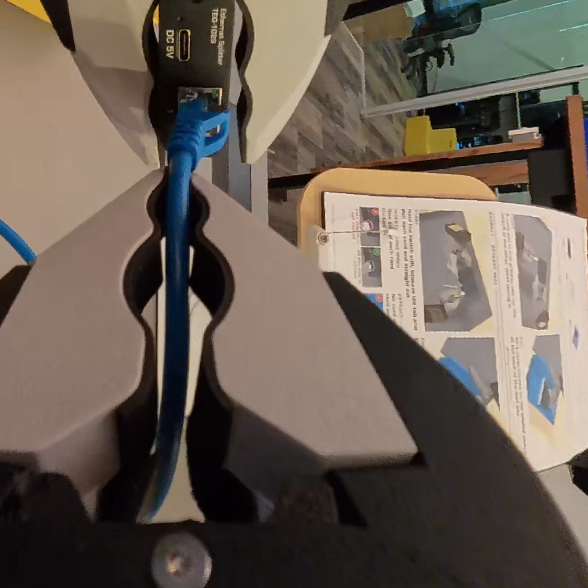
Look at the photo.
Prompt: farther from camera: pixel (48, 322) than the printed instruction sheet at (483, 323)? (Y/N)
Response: N

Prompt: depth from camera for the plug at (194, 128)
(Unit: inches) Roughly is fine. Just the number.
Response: 5

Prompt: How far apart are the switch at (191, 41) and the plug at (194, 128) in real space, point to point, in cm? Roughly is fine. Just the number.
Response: 3

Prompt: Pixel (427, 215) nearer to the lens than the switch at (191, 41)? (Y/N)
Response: N

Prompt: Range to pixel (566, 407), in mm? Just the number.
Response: 677

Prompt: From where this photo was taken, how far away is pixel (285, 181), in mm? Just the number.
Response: 2286

